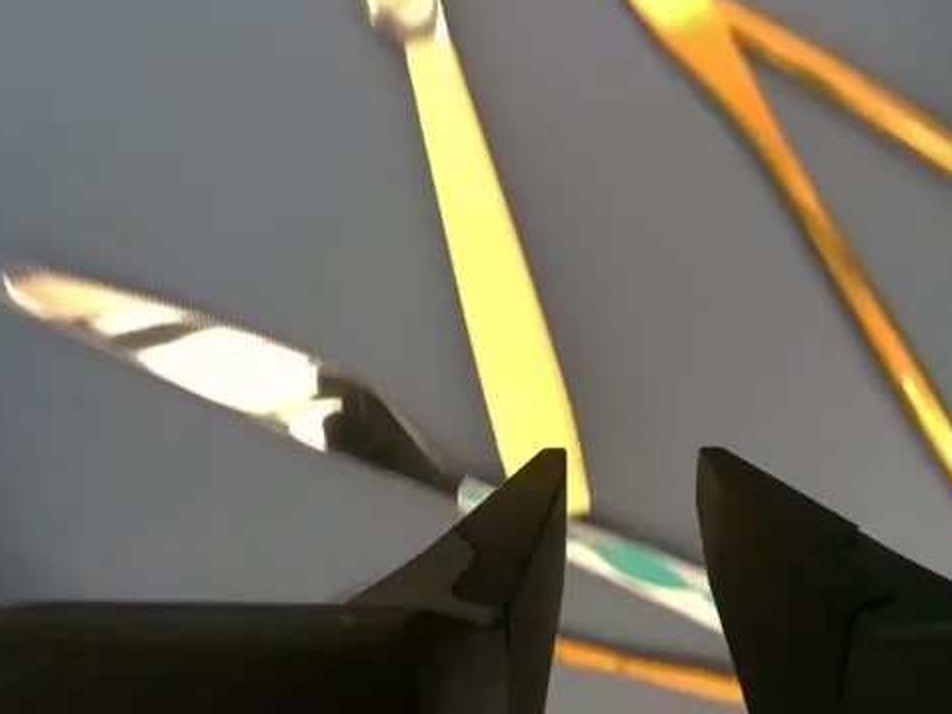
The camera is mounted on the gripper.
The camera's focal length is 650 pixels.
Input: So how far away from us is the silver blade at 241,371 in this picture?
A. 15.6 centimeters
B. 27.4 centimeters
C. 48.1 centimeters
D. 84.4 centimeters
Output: A
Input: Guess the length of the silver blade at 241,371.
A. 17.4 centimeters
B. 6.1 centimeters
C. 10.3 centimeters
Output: C
